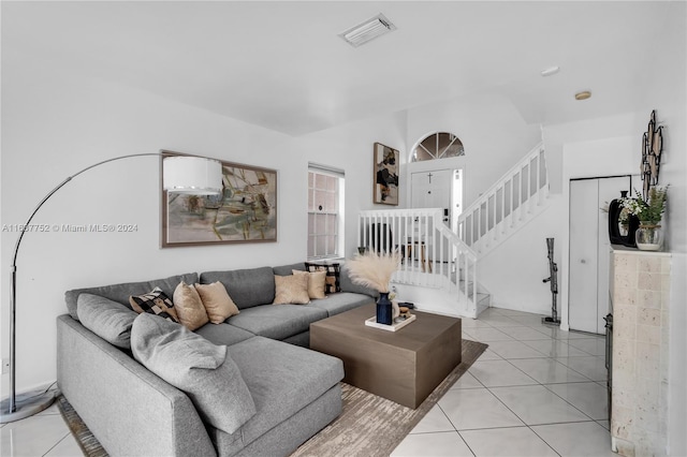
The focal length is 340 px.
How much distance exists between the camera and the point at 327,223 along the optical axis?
5348 mm

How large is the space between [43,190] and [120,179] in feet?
1.75

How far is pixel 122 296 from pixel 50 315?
0.51 meters

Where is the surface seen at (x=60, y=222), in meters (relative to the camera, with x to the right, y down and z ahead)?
(-2.19, -0.05, 2.61)

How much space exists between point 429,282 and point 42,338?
426 centimetres

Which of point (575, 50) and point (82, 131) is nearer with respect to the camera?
point (575, 50)

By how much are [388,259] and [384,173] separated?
12.4ft

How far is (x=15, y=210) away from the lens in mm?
2393

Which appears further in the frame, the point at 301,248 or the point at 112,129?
the point at 301,248

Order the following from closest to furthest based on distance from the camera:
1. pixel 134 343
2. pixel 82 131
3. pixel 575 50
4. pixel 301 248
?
1. pixel 134 343
2. pixel 575 50
3. pixel 82 131
4. pixel 301 248

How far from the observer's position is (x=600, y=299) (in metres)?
3.96

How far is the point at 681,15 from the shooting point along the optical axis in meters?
1.62

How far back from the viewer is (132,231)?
119 inches

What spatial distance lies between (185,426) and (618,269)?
237 cm

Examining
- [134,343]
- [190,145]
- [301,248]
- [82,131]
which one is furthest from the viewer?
[301,248]

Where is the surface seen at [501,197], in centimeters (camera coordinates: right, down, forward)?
(259, -50, 549)

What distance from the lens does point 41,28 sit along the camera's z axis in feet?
6.79

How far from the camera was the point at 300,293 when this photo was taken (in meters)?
3.74

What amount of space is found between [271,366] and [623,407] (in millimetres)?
2047

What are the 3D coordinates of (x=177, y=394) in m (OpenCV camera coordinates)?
(-0.69, 0.69, 1.39)

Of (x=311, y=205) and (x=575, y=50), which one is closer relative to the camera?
(x=575, y=50)

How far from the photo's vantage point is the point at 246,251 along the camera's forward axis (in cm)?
395

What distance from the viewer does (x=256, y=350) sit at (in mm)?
2311
